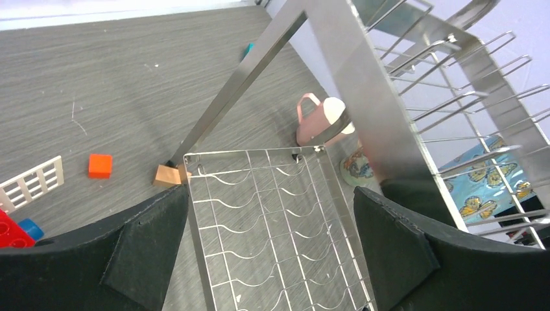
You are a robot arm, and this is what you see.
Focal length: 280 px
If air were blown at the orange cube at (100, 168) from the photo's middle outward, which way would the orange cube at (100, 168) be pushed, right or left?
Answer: left
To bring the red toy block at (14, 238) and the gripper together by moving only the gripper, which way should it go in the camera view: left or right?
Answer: left
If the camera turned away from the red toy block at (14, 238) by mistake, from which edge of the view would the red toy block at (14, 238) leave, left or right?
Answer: left
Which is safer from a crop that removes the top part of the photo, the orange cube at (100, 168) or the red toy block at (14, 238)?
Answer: the red toy block
